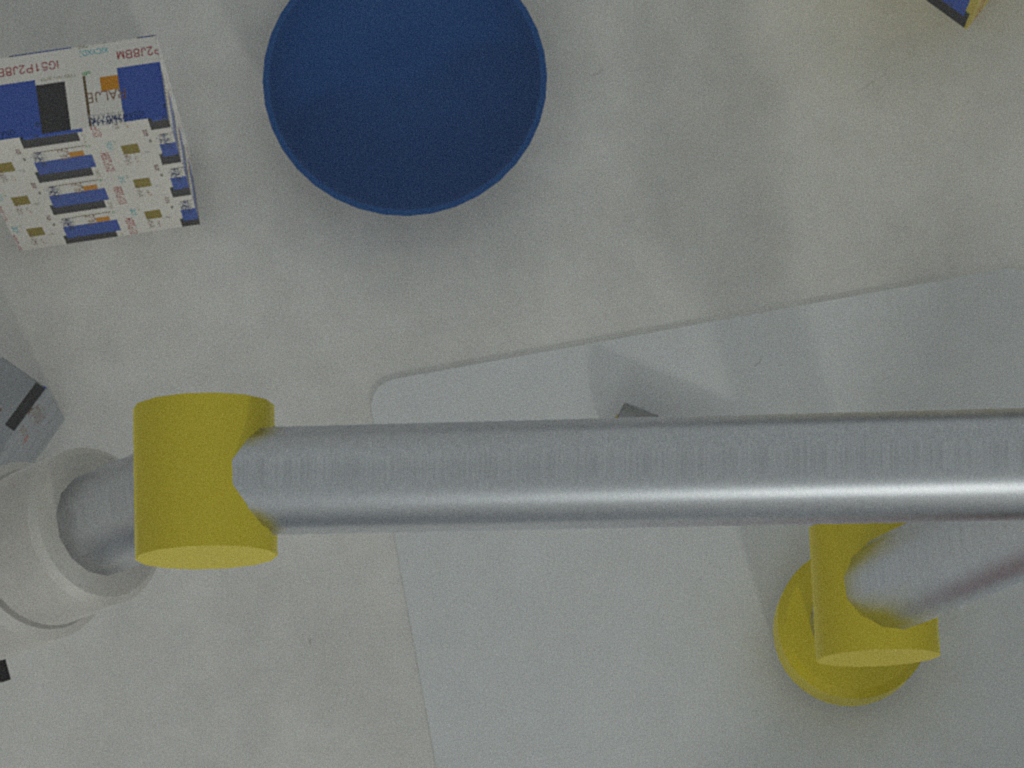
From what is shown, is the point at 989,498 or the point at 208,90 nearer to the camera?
the point at 989,498

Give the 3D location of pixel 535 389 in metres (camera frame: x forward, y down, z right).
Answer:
(1.752, 0.003, 0.011)

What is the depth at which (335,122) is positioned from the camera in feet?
5.833

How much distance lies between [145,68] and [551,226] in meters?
0.257

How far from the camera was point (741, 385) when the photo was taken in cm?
175.3

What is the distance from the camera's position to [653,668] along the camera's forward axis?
1.724 meters

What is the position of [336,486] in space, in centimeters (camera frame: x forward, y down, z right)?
(137.8, 3.9, -6.6)

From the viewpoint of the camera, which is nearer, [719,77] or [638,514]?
[638,514]

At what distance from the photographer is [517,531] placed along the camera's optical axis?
1738mm

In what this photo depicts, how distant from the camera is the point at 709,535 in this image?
1.738 meters

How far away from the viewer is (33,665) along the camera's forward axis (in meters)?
1.725

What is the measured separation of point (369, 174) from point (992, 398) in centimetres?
31.8

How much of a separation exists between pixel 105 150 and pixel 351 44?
19.9 cm

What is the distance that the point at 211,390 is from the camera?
5.752ft

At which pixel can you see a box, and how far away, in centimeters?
[92, 145], 161.6 centimeters

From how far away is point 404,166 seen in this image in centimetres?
177.3

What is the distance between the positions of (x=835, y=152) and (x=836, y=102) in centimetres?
2.5
